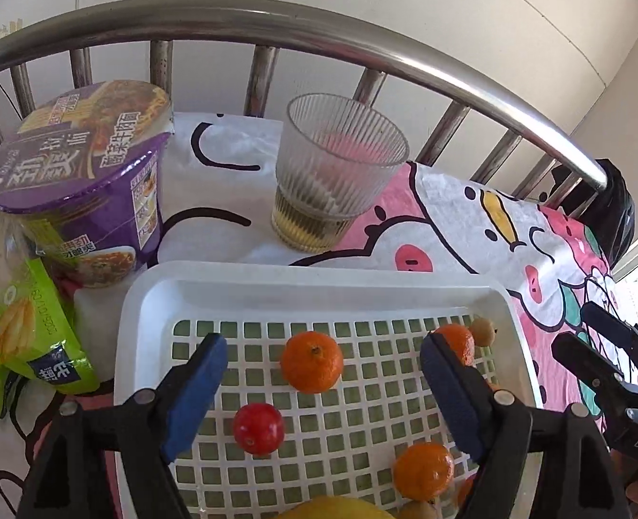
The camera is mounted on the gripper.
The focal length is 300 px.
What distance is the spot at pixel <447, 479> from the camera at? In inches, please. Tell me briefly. The spot at pixel <447, 479> sits 5.2 inches from the camera.
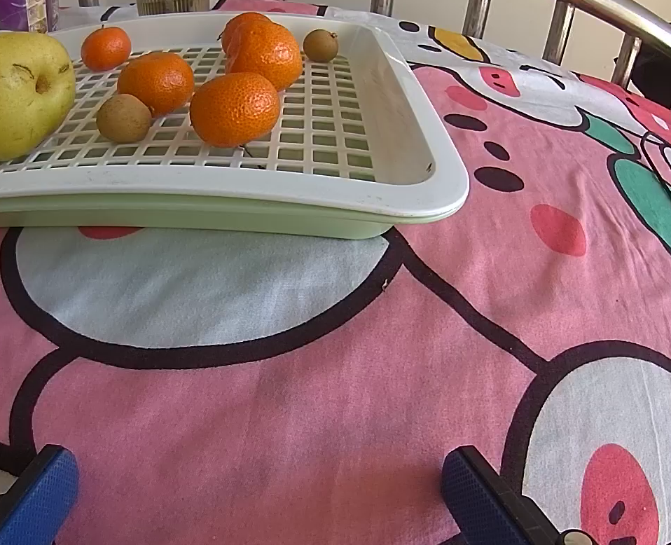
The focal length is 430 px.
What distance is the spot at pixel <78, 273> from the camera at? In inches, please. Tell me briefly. The spot at pixel <78, 273> sits 5.6 inches from the camera.
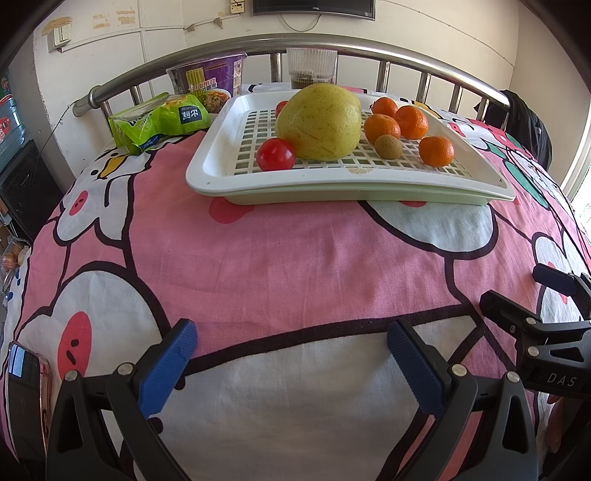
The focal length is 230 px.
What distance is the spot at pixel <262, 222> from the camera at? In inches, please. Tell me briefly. The spot at pixel <262, 222> sits 6.1 inches from the camera.
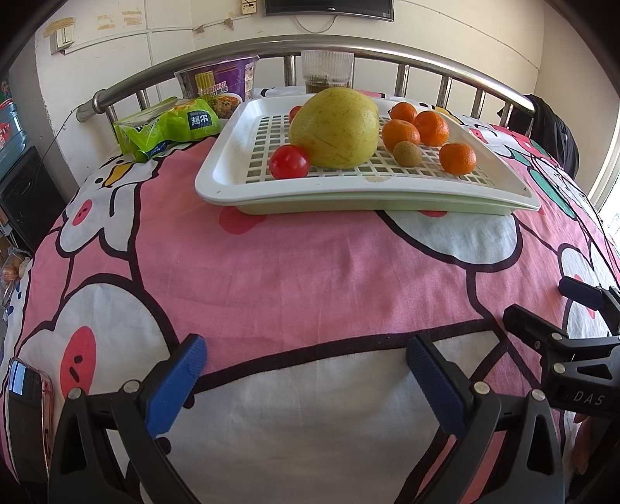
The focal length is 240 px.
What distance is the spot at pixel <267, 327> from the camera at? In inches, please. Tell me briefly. The spot at pixel <267, 327> sits 4.6 inches from the camera.
